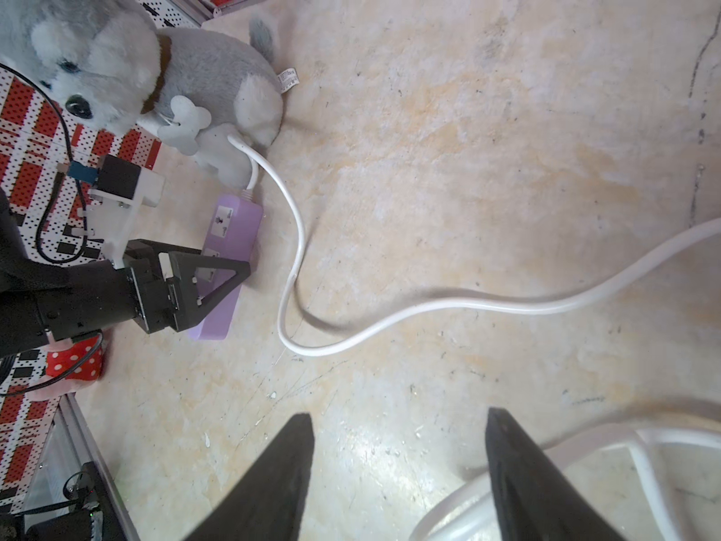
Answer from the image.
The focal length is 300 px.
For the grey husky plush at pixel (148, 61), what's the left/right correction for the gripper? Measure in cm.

left: 22.6 cm

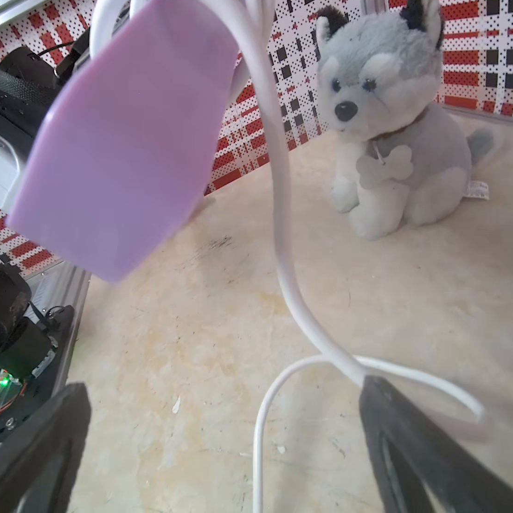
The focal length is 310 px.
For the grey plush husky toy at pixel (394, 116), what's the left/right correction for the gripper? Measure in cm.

right: 16.4 cm

